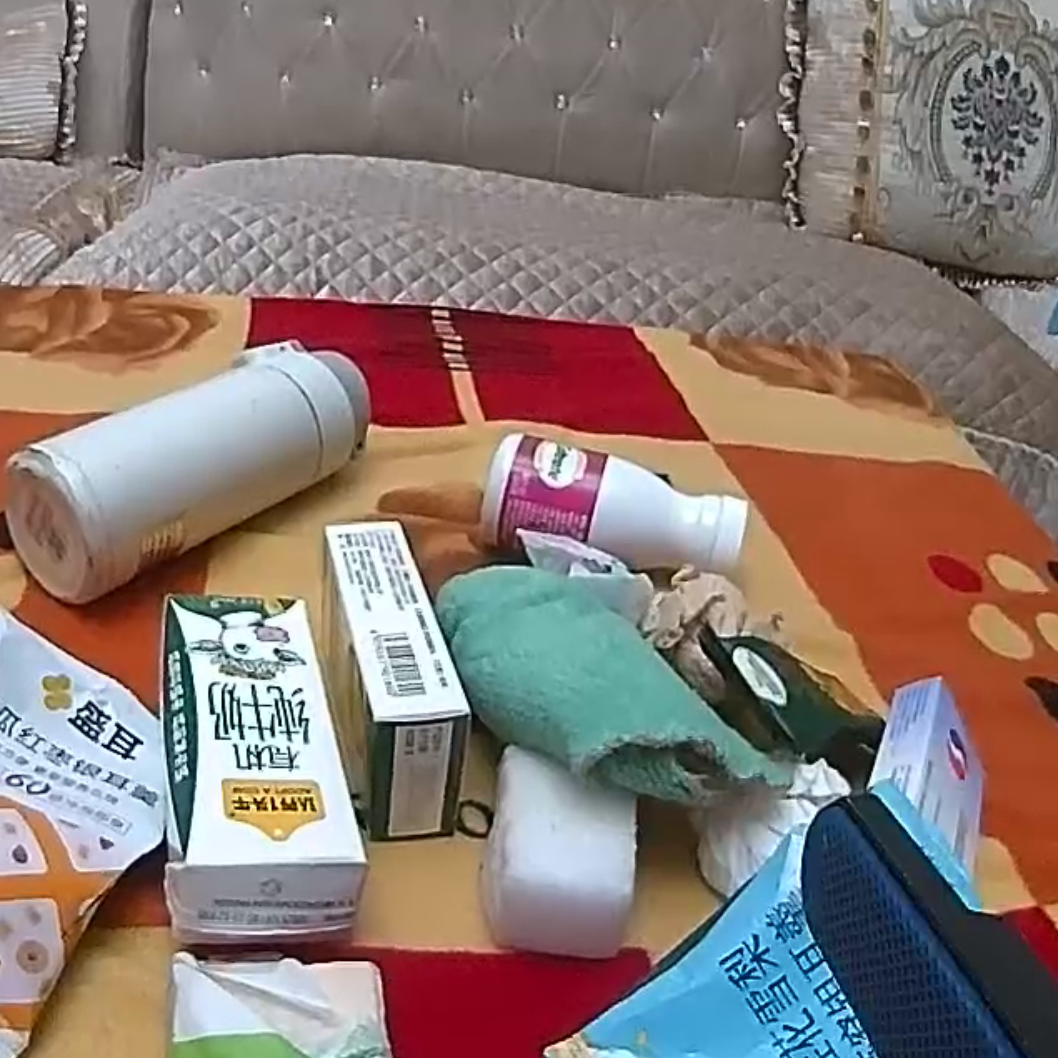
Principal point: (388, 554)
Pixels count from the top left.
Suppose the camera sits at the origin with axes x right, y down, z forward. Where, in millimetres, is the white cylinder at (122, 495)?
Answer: (-96, -12, 371)
